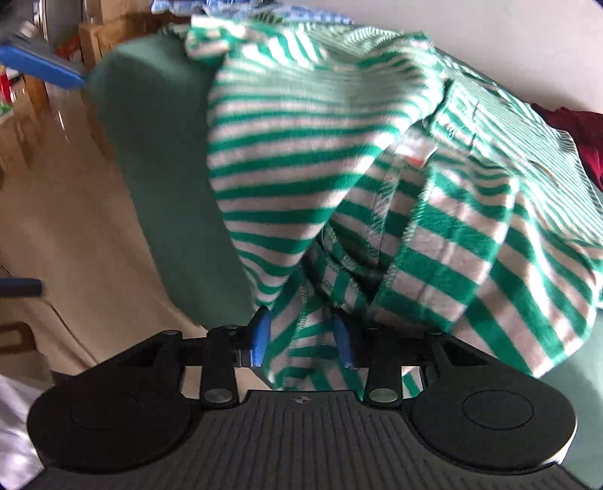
Which one is farther, camera-wise: the point at (210, 477) or the point at (475, 47)? Answer in a sentence.
The farther one is the point at (475, 47).
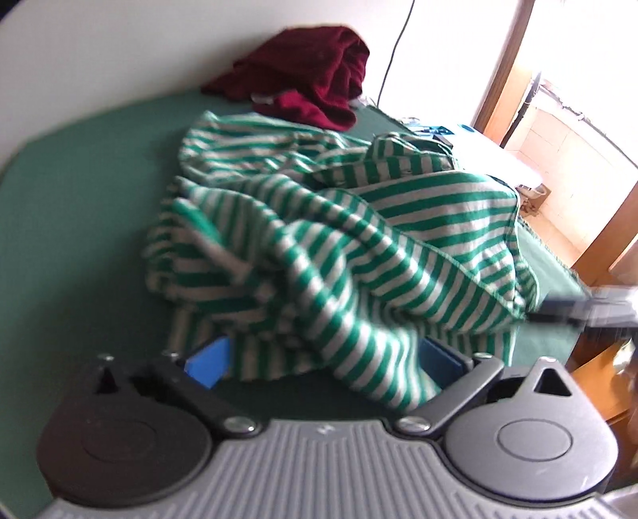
Which one is farther, camera-wise: the point at (211, 344) or the point at (120, 399)? Answer in a sentence.
The farther one is the point at (211, 344).
